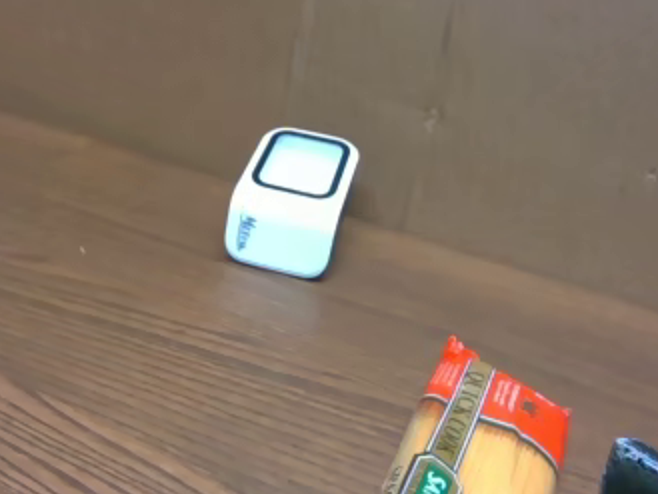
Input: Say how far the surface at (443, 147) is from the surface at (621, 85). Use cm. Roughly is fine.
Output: 15 cm
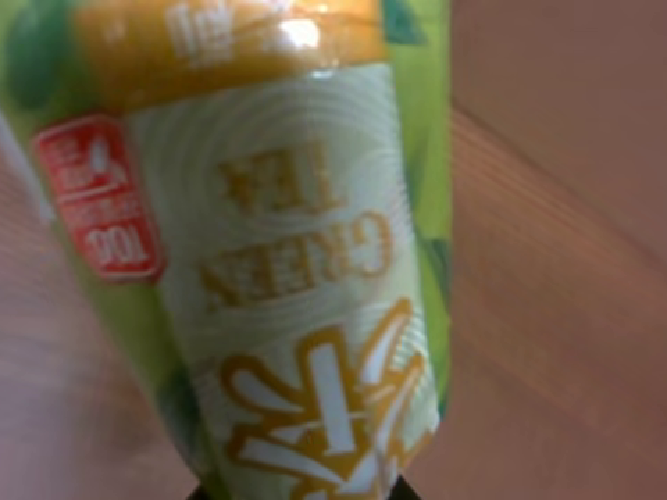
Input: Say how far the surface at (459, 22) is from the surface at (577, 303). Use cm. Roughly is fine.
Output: 22 cm
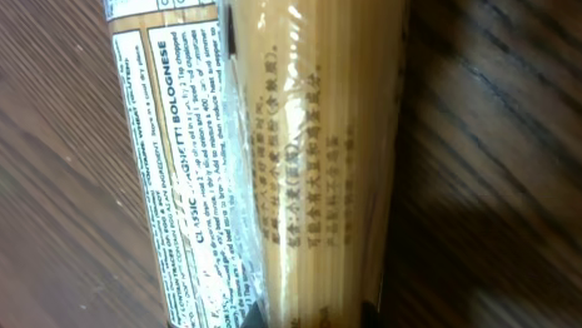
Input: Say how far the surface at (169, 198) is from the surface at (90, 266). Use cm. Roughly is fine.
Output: 12 cm
